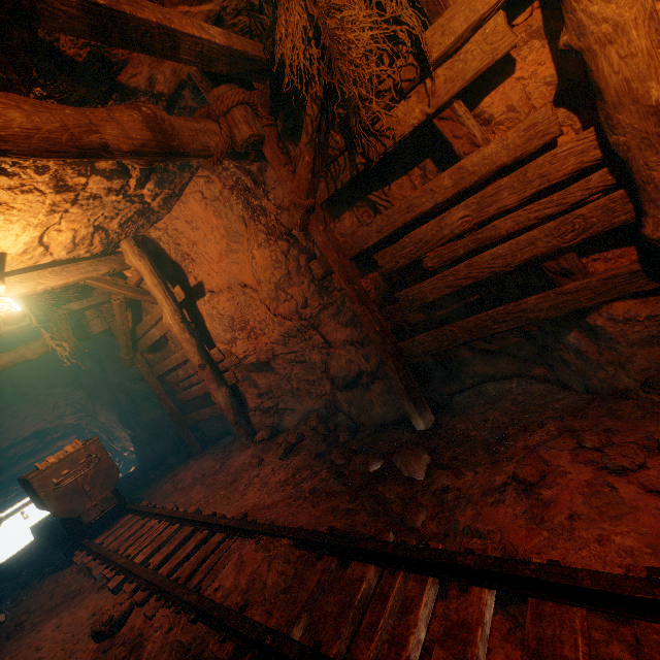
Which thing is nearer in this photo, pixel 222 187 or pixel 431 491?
pixel 431 491

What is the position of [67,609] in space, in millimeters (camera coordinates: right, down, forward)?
(-3452, 3682, 4340)

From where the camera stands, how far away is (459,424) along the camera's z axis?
142 inches

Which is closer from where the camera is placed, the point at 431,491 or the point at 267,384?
the point at 431,491

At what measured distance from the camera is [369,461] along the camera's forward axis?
3.57 m

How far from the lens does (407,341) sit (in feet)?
12.3

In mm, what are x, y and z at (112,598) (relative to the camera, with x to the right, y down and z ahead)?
(-2577, 3189, 3918)

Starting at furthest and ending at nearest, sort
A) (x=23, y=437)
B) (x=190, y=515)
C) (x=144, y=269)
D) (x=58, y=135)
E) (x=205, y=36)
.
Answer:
(x=23, y=437), (x=144, y=269), (x=190, y=515), (x=205, y=36), (x=58, y=135)

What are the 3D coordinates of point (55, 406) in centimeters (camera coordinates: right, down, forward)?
(-1016, 284, 1220)

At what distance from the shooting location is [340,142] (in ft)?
10.8

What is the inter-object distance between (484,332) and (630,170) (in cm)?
159

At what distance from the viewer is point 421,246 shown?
3.27 meters

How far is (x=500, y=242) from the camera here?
127 inches

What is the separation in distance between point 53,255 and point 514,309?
642 centimetres

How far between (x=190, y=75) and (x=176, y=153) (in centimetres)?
114

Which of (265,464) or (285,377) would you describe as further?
(285,377)

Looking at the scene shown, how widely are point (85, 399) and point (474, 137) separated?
15.0m

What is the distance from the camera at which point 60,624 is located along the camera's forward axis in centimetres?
396

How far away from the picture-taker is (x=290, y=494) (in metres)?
3.70

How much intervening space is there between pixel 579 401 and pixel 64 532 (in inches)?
341

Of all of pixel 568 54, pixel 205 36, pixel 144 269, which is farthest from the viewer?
pixel 144 269

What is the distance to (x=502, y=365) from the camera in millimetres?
3855

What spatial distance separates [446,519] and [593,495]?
3.30ft
